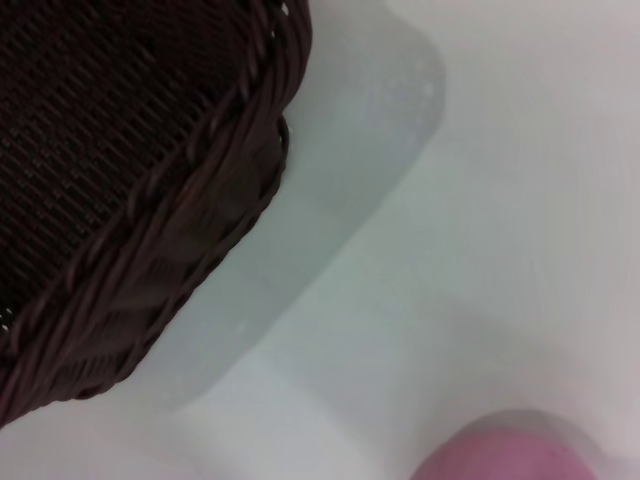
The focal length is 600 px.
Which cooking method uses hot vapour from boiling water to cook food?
Steaming
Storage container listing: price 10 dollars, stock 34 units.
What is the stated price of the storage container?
The stated price of the storage container is 10 dollars.
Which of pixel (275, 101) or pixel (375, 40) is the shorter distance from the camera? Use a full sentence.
In the depth comparison of pixel (275, 101) and pixel (375, 40), the closer one is pixel (275, 101).
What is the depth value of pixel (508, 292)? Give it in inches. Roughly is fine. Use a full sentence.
Pixel (508, 292) has a depth from the camera of 11 in.
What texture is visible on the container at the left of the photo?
A woven, wicker-like texture
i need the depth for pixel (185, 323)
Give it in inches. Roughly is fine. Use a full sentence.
Pixel (185, 323) lies at roughly 11 in from the camera.
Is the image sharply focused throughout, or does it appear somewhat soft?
The image appears somewhat soft rather than sharply focused throughout.
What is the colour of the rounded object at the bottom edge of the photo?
The rounded object at the bottom edge is pink.
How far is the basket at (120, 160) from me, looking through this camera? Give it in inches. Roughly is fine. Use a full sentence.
Judging by eye, the basket at (120, 160) is 12 in from the camera.
